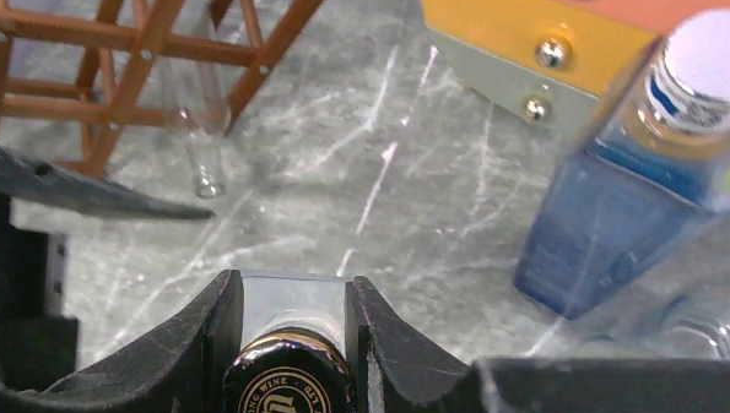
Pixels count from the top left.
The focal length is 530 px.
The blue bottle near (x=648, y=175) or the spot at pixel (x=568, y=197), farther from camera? Farther: the spot at pixel (x=568, y=197)
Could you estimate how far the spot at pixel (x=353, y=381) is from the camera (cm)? Estimated at 11.3 cm.
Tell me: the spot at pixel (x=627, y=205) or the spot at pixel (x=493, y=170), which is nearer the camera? The spot at pixel (x=627, y=205) is in front.
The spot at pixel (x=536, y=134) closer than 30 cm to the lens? No
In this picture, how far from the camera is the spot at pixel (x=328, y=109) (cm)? It's about 55.2 cm away.
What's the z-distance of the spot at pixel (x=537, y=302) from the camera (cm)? 45.5 cm or so.
